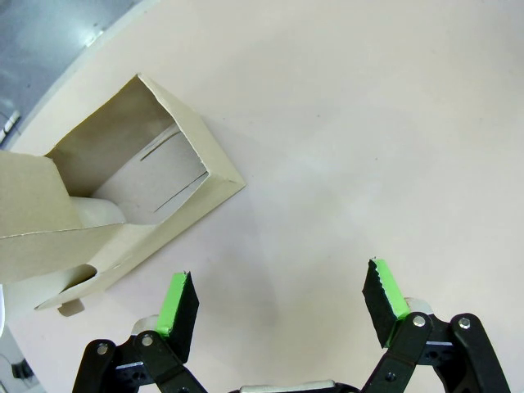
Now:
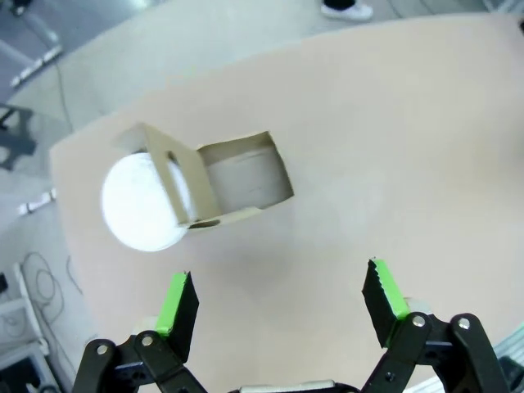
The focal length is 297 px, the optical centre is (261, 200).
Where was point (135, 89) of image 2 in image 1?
hidden
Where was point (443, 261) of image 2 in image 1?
[516, 213]
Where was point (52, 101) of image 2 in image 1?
hidden
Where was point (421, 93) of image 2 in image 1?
out of view
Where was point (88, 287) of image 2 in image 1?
[41, 374]
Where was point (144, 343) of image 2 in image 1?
on the gripper
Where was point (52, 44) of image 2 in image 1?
[8, 113]
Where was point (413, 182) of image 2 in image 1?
[435, 100]
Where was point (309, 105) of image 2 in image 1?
[231, 39]
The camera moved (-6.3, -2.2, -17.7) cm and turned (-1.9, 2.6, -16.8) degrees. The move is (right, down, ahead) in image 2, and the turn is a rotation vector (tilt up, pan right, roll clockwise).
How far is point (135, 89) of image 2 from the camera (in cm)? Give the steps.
Match in image 1: hidden, so can't triangulate
Depth by eye ≈ 138.1 cm
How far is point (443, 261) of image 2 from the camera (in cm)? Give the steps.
Match in image 1: (516, 213)
Lens distortion: too large to triangulate
Depth by eye ≈ 39.5 cm
